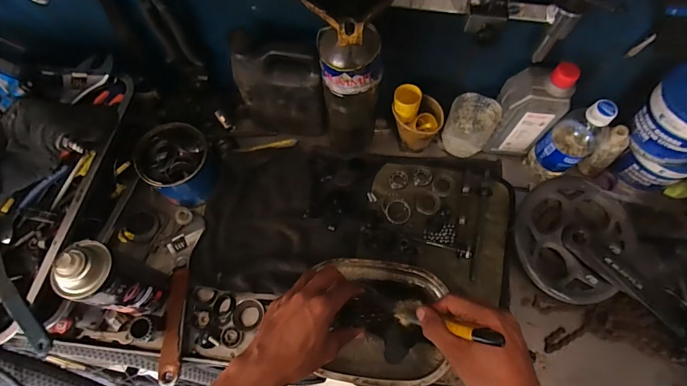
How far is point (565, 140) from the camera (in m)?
0.53
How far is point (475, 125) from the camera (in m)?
0.57
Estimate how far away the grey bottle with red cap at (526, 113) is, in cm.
56.4
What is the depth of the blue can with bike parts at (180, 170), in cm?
58.2
